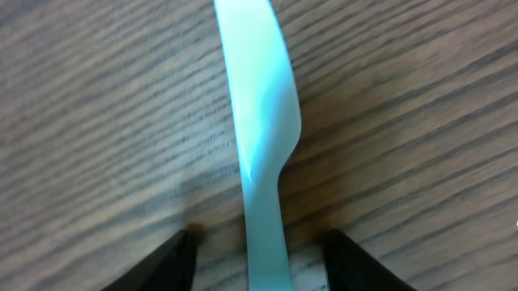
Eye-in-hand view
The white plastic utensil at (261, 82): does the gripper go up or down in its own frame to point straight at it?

up

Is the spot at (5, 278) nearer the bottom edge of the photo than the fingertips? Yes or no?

Yes.

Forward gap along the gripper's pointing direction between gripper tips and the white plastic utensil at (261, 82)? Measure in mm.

15

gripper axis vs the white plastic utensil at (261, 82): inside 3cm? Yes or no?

No.

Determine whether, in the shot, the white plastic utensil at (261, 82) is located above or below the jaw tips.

Above.

